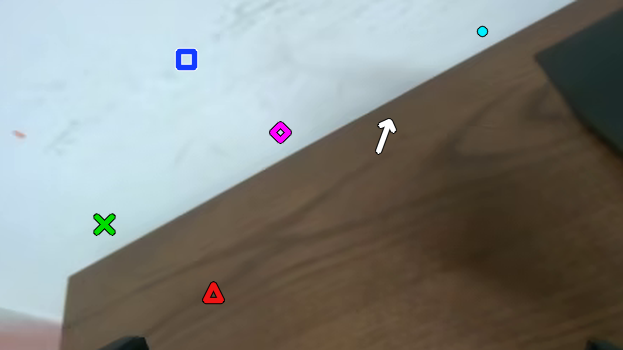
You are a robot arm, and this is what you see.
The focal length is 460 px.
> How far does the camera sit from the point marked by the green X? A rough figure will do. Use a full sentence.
From where the picture was taken, the point marked by the green X is about 25 inches away.
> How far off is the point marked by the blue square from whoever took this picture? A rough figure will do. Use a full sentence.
The depth of the point marked by the blue square is 19 inches.
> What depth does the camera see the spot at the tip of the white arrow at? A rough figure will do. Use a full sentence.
From where the picture was taken, the spot at the tip of the white arrow is about 20 inches away.
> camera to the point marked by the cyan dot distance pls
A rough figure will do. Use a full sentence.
The camera's distance to the point marked by the cyan dot comes out to 19 inches.
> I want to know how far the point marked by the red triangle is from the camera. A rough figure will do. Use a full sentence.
The distance between the lens and the point marked by the red triangle is 20 inches.
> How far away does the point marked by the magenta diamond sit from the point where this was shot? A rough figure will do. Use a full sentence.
The distance from the camera to the point marked by the magenta diamond is 22 inches.
